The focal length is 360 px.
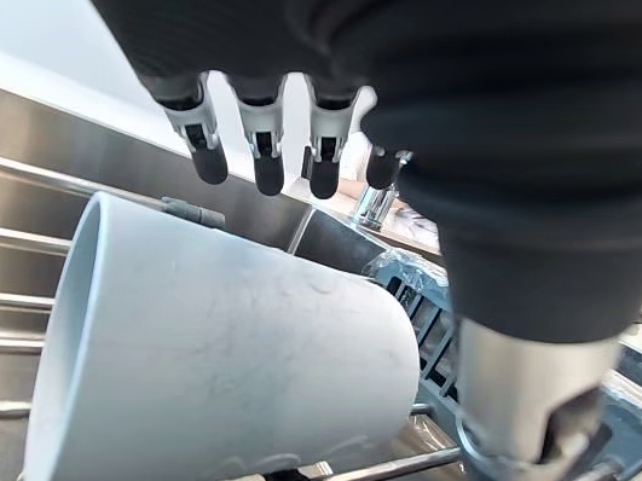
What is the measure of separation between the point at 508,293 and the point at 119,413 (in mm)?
70

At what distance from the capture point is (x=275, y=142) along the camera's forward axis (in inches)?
6.59

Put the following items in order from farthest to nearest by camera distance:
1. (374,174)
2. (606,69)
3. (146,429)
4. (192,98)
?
(374,174)
(192,98)
(146,429)
(606,69)

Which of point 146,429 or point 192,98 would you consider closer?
point 146,429

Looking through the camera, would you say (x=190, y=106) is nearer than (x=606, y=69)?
No

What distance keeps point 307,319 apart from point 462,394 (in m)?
0.042

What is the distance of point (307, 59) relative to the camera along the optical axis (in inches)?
2.94

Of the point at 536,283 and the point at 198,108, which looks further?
the point at 198,108

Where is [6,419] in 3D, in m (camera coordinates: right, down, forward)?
(-0.116, 0.066, 0.136)

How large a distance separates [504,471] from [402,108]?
9.3 centimetres

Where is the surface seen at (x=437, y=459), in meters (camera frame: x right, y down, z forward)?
(0.048, 0.089, 0.151)

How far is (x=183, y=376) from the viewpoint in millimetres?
69

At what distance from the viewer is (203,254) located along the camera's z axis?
0.082 metres

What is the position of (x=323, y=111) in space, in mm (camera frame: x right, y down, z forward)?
(1, -52, 146)

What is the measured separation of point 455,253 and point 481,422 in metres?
0.045

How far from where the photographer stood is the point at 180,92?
10.8 cm

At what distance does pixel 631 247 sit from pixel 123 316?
0.268 feet

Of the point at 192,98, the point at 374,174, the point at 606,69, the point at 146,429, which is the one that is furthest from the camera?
the point at 374,174

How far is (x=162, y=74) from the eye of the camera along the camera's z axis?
91 millimetres

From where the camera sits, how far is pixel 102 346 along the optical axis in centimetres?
6.1

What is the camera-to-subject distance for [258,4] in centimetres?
6.2

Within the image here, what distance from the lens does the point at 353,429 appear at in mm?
97

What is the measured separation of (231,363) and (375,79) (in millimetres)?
61
